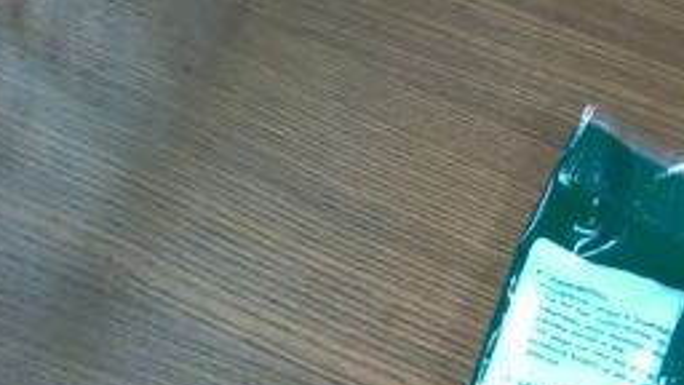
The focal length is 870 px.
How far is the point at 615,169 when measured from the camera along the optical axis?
0.273 meters

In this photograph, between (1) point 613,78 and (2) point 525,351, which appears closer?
(2) point 525,351

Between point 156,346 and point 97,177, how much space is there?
58 millimetres

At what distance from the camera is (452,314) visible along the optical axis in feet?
0.909

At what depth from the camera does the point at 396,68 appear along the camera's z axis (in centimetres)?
29.5

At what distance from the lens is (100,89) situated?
0.298m

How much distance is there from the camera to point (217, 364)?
0.910 feet

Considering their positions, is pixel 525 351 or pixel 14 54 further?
pixel 14 54

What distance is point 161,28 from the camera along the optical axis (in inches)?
11.88

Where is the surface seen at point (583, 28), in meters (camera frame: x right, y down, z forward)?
(0.085, -0.057, 0.296)

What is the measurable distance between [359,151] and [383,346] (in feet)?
0.211

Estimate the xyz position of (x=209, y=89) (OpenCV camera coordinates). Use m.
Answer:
(-0.042, -0.034, 0.296)

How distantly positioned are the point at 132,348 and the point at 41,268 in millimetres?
39

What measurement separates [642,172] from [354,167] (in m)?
0.094

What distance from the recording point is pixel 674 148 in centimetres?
28.5

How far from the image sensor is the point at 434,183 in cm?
28.6

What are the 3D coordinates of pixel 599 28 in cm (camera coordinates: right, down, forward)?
(9.0, -5.7, 29.6)

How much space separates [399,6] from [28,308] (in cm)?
15.5

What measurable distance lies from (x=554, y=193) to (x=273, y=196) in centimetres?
9.1

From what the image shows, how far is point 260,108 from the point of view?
11.59 inches
